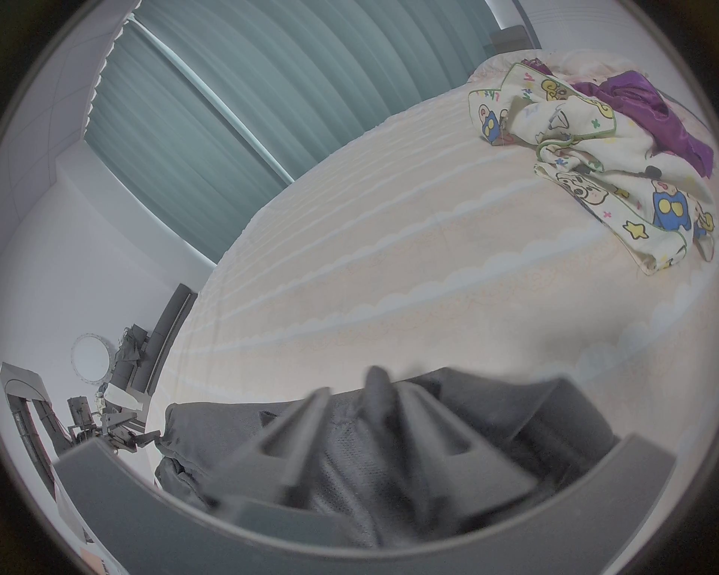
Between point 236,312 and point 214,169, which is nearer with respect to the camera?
point 236,312

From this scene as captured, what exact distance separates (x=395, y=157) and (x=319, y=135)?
3.805 feet

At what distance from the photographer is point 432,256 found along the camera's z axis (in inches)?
6.00

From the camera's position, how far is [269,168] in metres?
1.309

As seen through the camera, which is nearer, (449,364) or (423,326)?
(449,364)

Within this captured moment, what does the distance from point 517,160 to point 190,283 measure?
266.2 centimetres

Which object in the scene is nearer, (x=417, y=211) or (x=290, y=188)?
(x=417, y=211)

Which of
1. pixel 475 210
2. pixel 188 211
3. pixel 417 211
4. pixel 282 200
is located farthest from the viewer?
pixel 188 211

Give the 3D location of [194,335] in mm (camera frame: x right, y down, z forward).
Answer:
(-502, 146, 473)

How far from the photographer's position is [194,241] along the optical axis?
1.807 meters

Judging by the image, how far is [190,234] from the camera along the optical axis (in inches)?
67.96

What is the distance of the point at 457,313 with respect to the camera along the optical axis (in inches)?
4.53

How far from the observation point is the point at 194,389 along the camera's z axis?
280 millimetres

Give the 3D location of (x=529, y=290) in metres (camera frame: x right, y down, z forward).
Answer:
(0.103, 0.001, 0.094)

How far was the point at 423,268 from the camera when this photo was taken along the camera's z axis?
0.152 metres

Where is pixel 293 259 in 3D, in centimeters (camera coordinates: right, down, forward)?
(-10.8, -4.7, 31.2)

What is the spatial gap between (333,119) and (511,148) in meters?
1.326

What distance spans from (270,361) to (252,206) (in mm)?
1852

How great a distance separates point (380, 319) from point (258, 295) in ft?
0.841

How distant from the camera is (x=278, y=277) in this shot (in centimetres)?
31.0

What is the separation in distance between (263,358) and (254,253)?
401 millimetres

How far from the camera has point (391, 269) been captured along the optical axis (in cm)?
17.1

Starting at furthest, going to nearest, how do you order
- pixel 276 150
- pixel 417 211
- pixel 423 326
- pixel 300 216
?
pixel 276 150
pixel 300 216
pixel 417 211
pixel 423 326
